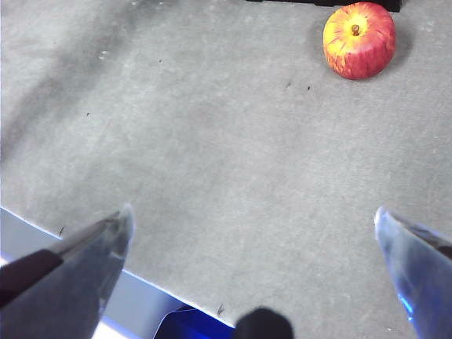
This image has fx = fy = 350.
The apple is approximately 7 centimeters in width.
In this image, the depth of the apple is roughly 34 centimeters.
